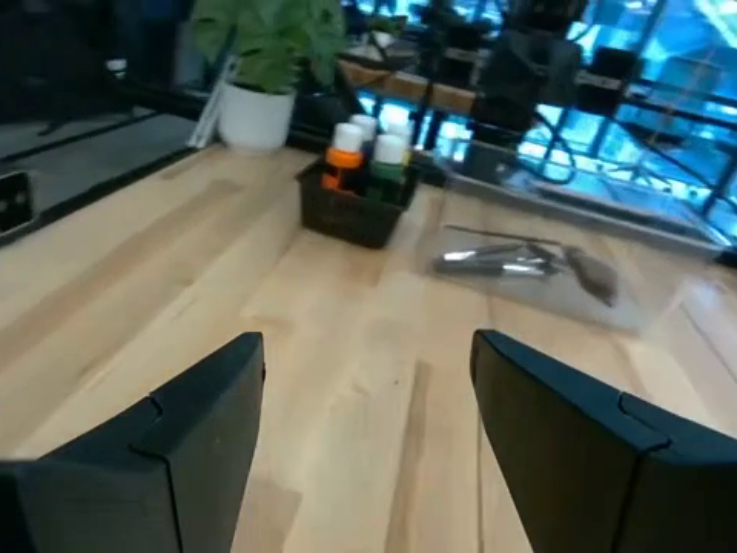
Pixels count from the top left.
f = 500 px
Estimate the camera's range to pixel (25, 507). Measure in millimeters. 34 millimeters.
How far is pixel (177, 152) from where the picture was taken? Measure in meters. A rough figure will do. The depth is 0.60 meters.
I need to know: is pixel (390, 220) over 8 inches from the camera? Yes.
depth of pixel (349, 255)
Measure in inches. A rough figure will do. About 19 inches from the camera.
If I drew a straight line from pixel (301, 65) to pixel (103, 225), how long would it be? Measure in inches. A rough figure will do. I get 11 inches.
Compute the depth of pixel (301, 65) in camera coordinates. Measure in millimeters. Roughly 550 millimeters from the viewpoint.
